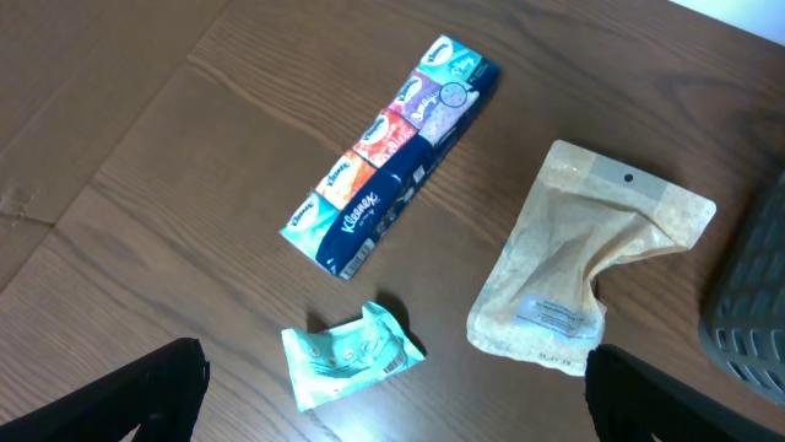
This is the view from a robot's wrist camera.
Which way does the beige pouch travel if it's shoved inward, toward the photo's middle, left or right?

left

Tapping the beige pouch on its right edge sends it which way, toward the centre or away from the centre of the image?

toward the centre

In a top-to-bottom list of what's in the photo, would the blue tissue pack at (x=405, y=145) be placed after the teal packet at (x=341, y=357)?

no

